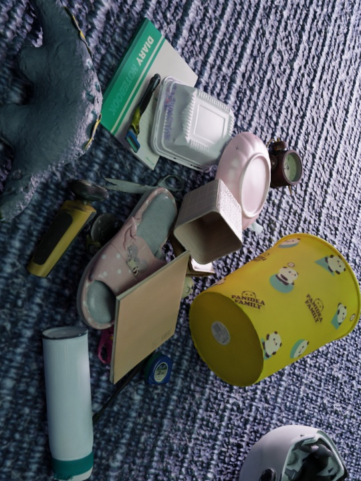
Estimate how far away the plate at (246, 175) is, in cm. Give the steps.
Opposite edges: (243, 132), (243, 229)
Physical size across the view ≈ 18.3 cm
Size in pixels = 229 - 132 = 97 px
Focal length ≈ 610 px
Distance from the camera = focal length · physical size / size in pixels = 610 · 18.3 / 97 = 115.1 cm
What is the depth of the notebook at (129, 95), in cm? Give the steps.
Opposite edges: (146, 18), (154, 168)
Physical size across the view ≈ 25.3 cm
Size in pixels = √((154 - 146)² + (168 - 18)²) = 150 px
Distance from the camera = focal length · physical size / size in pixels = 610 · 25.3 / 150 = 102.9 cm
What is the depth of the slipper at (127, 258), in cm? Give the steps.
Opposite edges: (175, 201), (81, 318)
Physical size across the view ≈ 23.0 cm
Size in pixels = √((175 - 81)² + (318 - 201)²) = 150 px
Distance from the camera = focal length · physical size / size in pixels = 610 · 23.0 / 150 = 93.5 cm
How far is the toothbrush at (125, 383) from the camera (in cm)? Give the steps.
Opposite edges: (150, 354), (92, 422)
Physical size across the view ≈ 14.8 cm
Size in pixels = √((150 - 92)² + (422 - 354)²) = 89 px
Distance from the camera = focal length · physical size / size in pixels = 610 · 14.8 / 89 = 101.4 cm
